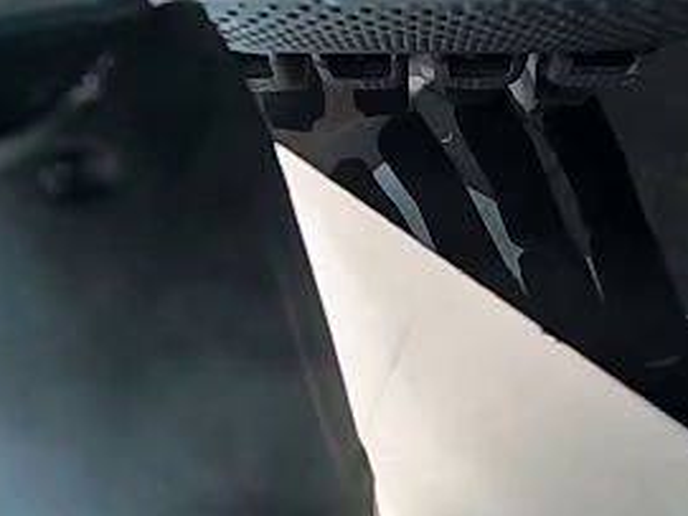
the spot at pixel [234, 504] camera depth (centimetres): 6.2
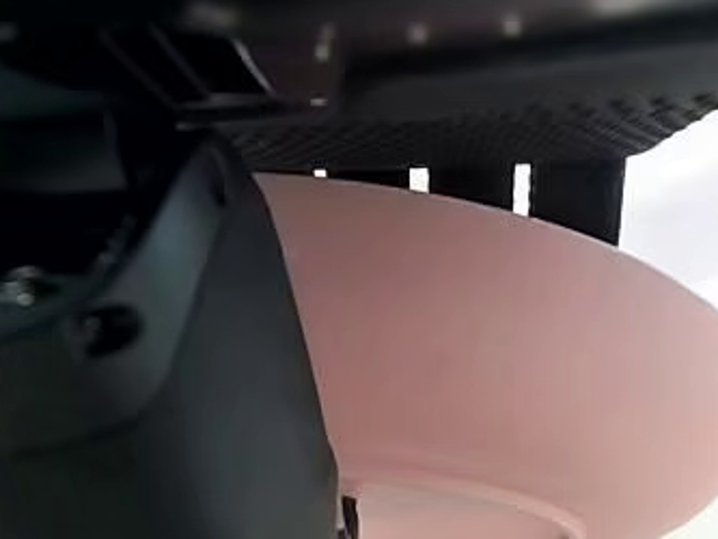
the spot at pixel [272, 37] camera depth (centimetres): 5.2
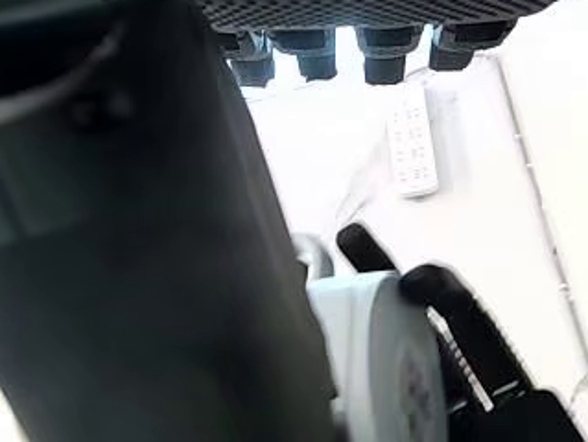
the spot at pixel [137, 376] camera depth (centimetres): 6.0
